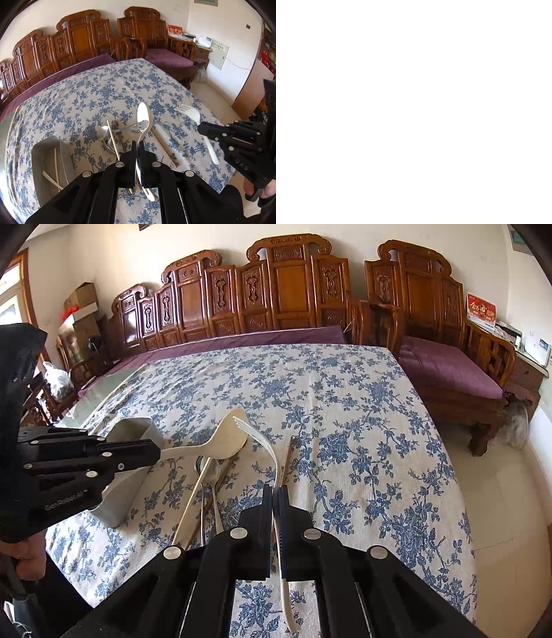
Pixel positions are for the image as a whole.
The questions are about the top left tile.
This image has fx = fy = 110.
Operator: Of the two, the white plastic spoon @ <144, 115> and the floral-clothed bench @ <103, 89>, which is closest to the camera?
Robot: The white plastic spoon.
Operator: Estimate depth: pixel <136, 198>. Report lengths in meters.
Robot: About 0.19 meters.
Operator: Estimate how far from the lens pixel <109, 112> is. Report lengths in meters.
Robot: About 0.34 meters.
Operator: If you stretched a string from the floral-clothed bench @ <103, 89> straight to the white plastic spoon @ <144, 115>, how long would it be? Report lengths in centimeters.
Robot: About 30 centimeters.
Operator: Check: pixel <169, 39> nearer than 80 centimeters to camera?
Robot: No.
